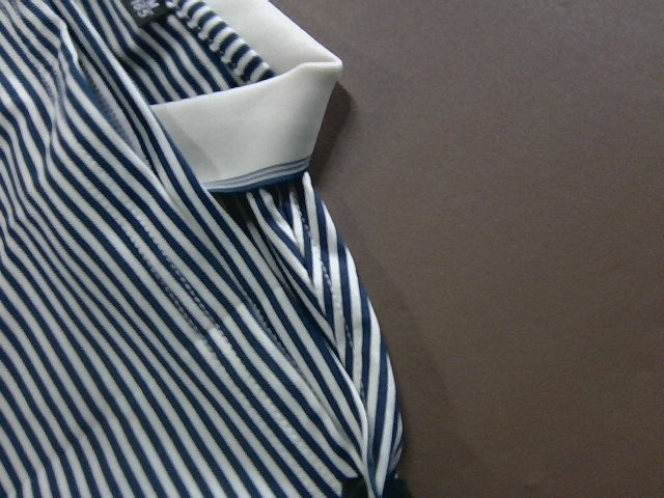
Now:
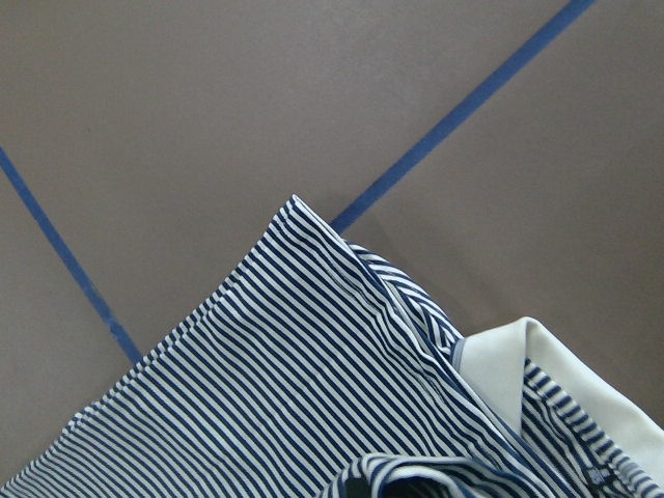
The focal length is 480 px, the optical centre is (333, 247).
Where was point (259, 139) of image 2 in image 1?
out of view
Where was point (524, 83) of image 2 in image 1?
out of view
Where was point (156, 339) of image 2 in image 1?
out of view
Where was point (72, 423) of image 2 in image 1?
out of view
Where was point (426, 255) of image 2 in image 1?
out of view
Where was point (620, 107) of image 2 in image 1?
out of view
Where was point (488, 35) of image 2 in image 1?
out of view
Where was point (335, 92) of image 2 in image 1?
out of view
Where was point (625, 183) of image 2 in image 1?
out of view
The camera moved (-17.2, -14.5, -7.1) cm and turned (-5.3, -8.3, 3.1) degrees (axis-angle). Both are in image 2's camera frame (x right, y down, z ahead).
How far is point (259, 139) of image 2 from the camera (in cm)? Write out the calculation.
In image 1: out of view, so can't triangulate
Depth by eye ≈ 32.3 cm
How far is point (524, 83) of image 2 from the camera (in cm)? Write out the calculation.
In image 1: out of view, so can't triangulate
Depth by eye ≈ 28.0 cm
